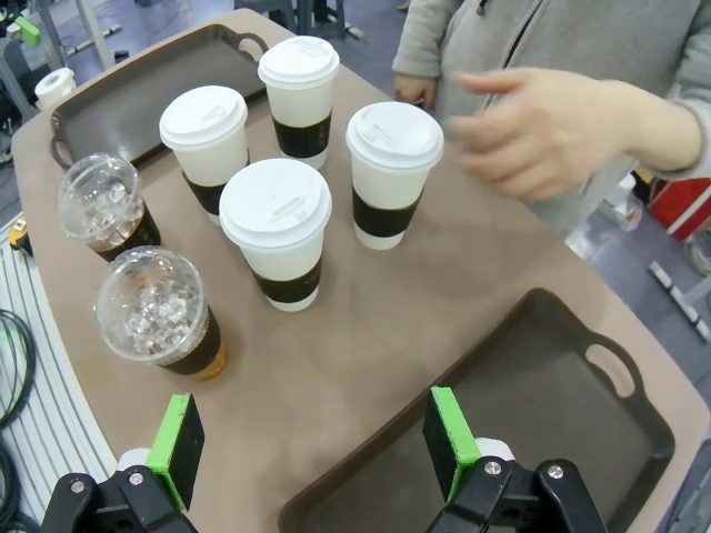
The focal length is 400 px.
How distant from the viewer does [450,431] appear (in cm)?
11.9

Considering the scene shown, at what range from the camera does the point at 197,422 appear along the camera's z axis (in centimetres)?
12.6

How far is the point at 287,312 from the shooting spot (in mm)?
435

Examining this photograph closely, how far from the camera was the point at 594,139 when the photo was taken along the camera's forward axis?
0.265 metres

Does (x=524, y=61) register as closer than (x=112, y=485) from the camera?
No

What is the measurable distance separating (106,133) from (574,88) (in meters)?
0.663

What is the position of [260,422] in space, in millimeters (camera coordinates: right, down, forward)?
(-96, 147, 379)

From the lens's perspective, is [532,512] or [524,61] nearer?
[532,512]

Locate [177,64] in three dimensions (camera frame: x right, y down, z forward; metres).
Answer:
(-0.341, -0.402, 0.641)

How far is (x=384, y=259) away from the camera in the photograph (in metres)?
0.472

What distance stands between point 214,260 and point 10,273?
1.695ft

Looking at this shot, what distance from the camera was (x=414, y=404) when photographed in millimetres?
367

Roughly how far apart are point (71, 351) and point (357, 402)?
345 millimetres

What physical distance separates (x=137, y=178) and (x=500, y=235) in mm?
427

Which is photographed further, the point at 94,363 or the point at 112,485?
the point at 94,363

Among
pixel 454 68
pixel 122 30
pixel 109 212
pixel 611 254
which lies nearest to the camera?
pixel 109 212

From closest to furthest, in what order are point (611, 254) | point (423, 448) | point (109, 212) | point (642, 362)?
point (109, 212), point (423, 448), point (642, 362), point (611, 254)

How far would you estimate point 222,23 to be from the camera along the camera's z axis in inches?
28.61

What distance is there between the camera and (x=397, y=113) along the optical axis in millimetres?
352

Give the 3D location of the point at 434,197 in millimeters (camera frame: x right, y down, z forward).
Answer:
(104, -105, 519)

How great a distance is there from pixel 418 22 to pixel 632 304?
63.96 inches

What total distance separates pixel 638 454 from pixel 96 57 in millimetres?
3348

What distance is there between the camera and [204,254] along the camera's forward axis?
46.3cm
